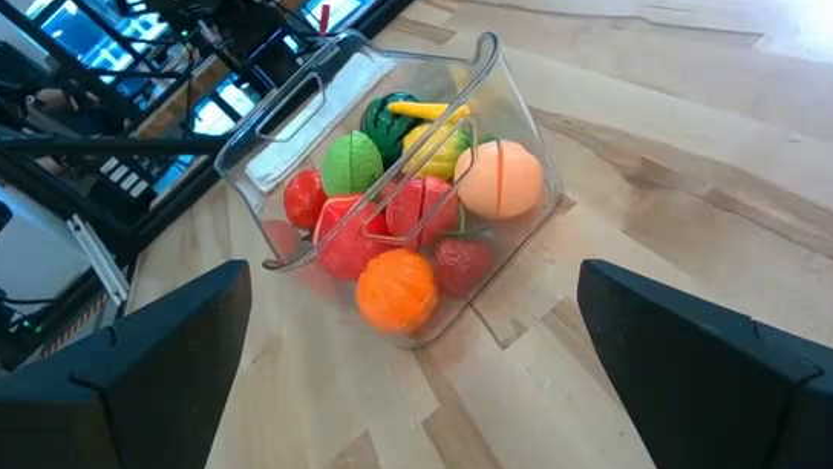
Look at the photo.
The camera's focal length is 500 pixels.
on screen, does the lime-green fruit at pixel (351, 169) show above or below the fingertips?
The lime-green fruit at pixel (351, 169) appears above the fingertips in the frame.

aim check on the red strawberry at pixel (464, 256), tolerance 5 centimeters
No.

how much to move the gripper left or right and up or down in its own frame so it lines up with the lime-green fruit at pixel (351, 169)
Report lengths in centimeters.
Move the gripper 3.4 centimeters left and 5.6 centimeters down.

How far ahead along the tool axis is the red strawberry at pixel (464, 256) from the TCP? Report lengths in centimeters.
16.1 centimeters from the fingertips.

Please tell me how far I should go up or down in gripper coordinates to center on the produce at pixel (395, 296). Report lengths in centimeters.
For the arm to point straight at the produce at pixel (395, 296), its up/down shift in the gripper's own frame is 9.3 centimeters down.

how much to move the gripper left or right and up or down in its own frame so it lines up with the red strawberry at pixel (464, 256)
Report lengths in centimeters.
The alignment correction needed for the red strawberry at pixel (464, 256) in gripper coordinates is 3.6 centimeters right and 7.7 centimeters down.

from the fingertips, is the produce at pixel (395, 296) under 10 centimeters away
No.

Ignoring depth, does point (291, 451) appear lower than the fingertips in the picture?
Yes.

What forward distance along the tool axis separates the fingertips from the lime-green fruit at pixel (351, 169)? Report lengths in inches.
About 10.2 inches along the axis.

